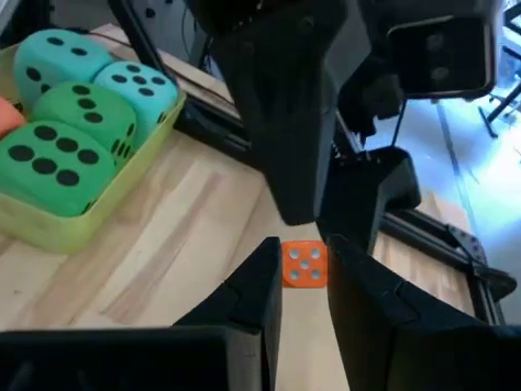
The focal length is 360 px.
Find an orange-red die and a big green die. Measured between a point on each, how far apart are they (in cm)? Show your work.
Orange-red die: at (303, 252), depth ≈ 11.0 cm
Big green die: at (47, 166), depth ≈ 28.3 cm
Offset across the image ≈ 19.5 cm
Depth offset = 28.3 - 11.0 = 17.3 cm
Straight-line distance = √(offset across the image² + depth offset²) = √(19.5² + 17.3²) = 26.1 cm
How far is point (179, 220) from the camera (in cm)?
40.8
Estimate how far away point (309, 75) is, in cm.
12.5
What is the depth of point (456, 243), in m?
0.572
